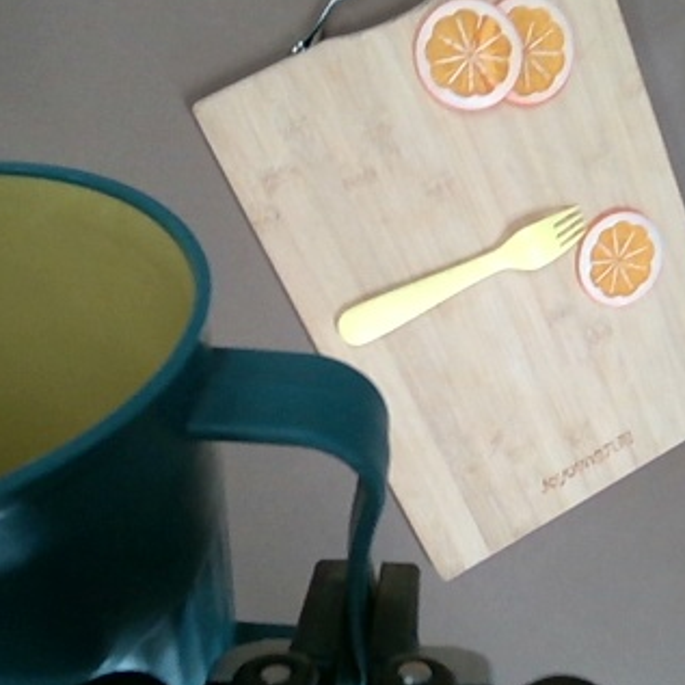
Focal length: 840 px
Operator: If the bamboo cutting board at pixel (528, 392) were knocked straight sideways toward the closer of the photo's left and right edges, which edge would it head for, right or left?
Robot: Right
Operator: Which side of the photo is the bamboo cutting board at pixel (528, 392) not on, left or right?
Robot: Left
